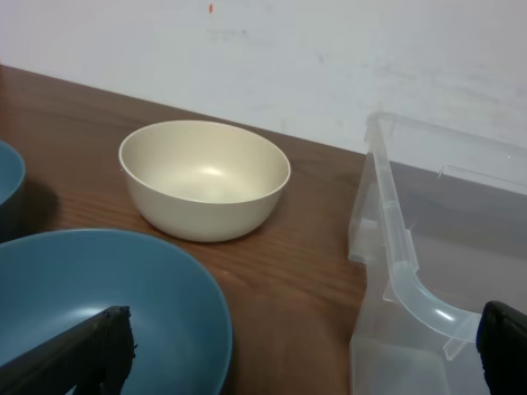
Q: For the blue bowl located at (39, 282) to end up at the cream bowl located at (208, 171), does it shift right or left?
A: Right
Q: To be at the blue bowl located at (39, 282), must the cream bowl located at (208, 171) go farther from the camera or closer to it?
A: Closer
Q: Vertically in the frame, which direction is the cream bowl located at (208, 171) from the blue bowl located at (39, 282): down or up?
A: Up
